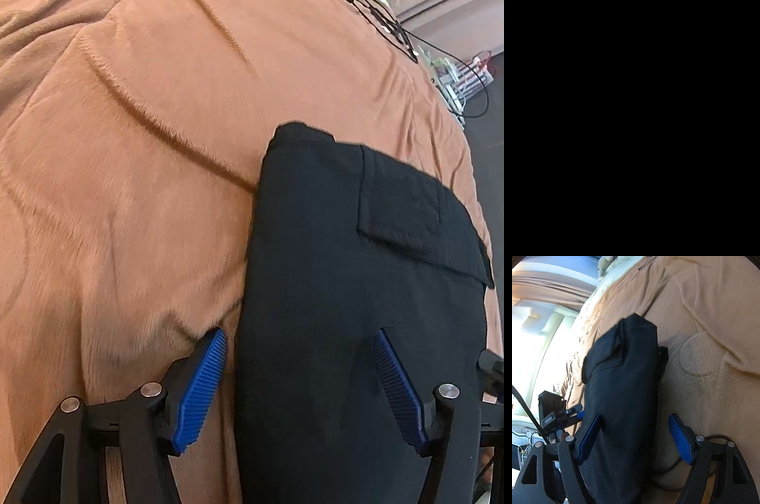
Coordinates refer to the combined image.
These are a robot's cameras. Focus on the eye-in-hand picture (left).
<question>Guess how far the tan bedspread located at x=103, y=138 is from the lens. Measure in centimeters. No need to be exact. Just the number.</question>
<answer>10</answer>
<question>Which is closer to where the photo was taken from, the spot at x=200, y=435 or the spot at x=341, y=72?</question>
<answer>spot at x=200, y=435</answer>
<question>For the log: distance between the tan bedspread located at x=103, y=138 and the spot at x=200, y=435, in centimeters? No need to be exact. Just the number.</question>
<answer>12</answer>
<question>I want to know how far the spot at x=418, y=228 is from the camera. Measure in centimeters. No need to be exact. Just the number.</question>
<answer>14</answer>
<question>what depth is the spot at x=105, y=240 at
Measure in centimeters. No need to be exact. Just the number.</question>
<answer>9</answer>
